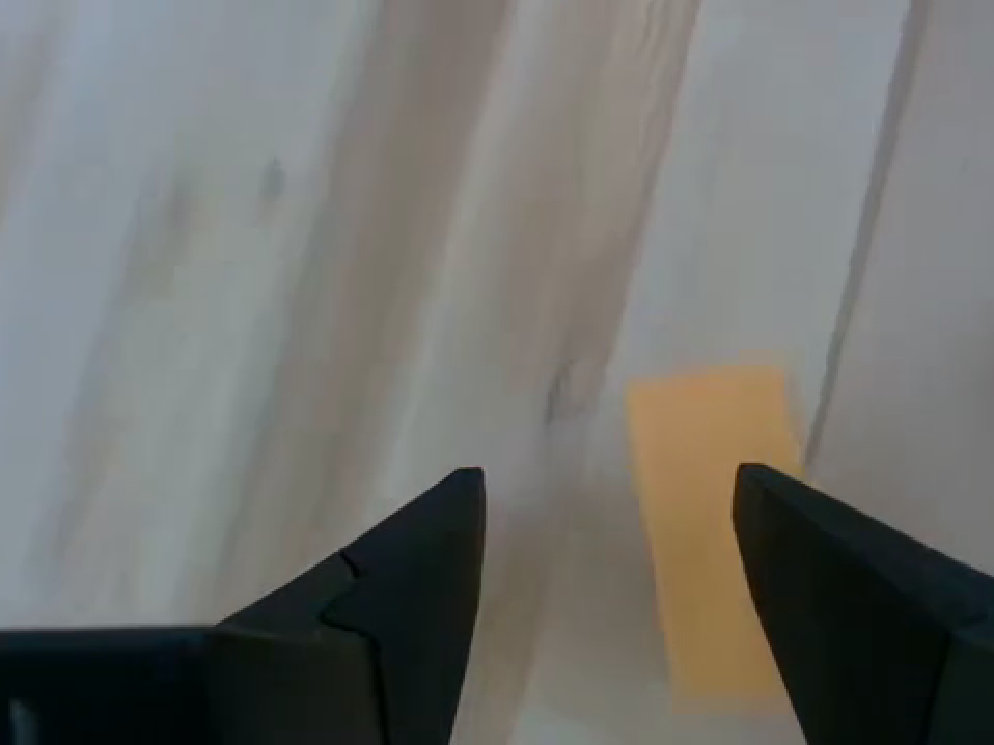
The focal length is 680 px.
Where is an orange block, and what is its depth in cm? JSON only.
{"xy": [708, 528], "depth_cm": 14.0}
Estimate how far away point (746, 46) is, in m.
0.153
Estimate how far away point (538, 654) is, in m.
0.144
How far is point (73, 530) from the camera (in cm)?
17.1
